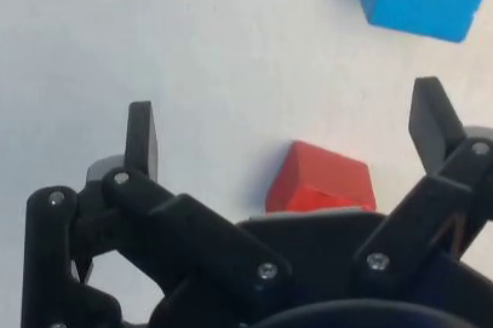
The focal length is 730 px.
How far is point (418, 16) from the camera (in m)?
0.354
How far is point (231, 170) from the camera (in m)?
0.475
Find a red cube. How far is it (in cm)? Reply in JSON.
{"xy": [320, 179], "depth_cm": 43.1}
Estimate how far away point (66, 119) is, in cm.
46.0
